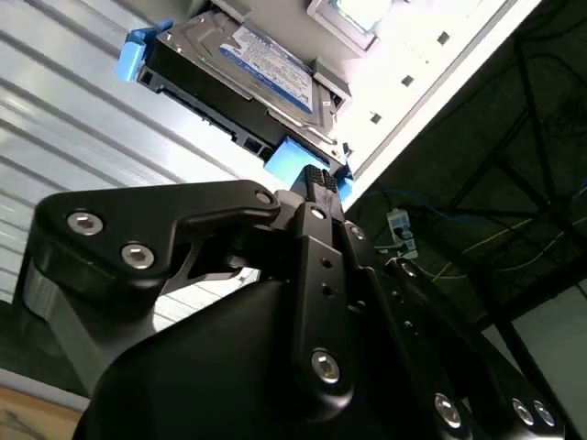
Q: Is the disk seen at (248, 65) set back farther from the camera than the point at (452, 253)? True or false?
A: False.
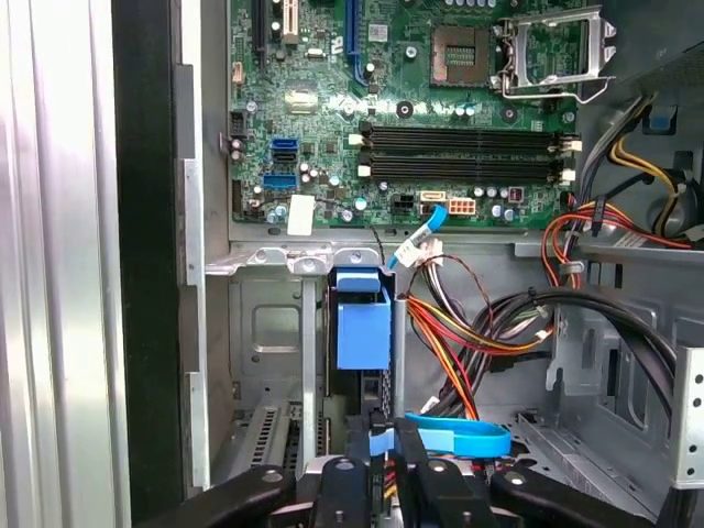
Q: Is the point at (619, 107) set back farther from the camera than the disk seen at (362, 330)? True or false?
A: True.
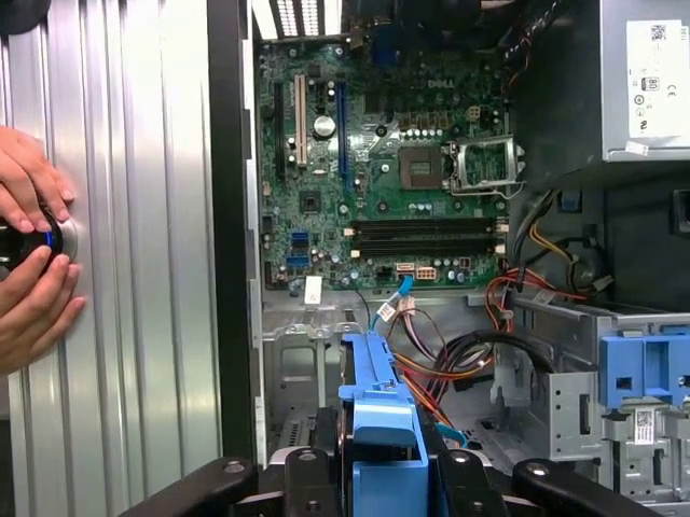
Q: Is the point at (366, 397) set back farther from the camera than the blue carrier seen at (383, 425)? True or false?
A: True.
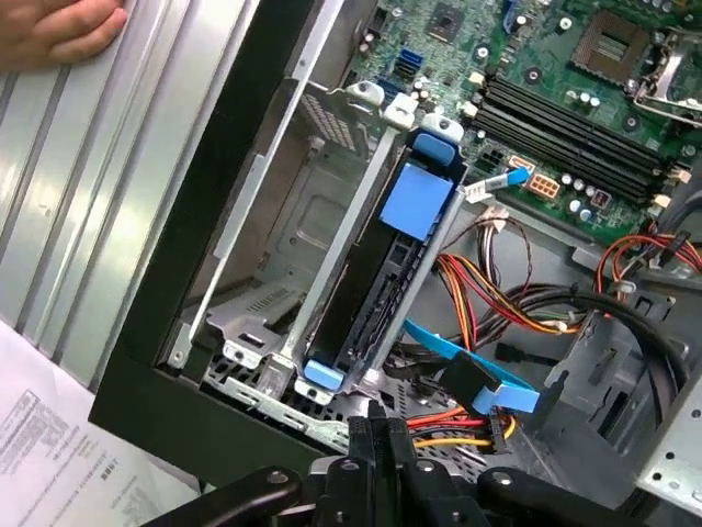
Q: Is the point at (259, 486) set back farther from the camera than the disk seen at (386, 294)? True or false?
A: False.
